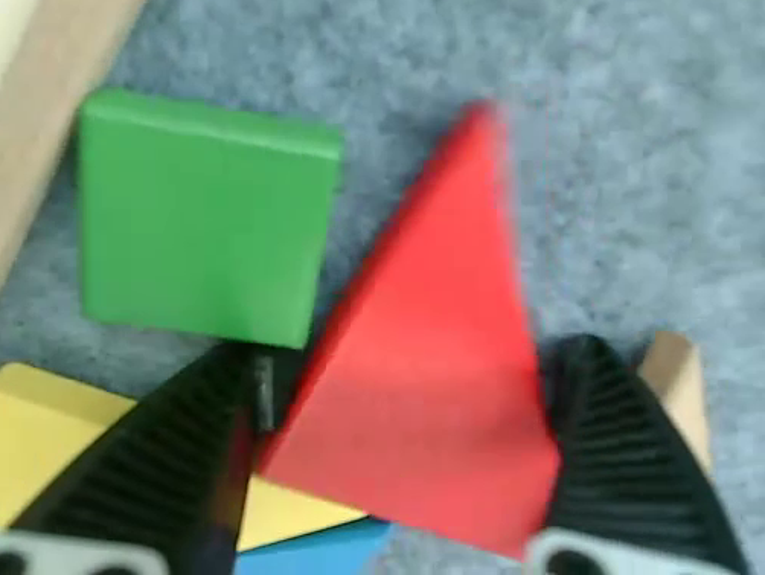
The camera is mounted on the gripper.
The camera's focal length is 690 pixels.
the green square seen at [206, 200] grasp width (cm)	3
range to the yellow triangle seen at [40, 418] (cm)	11
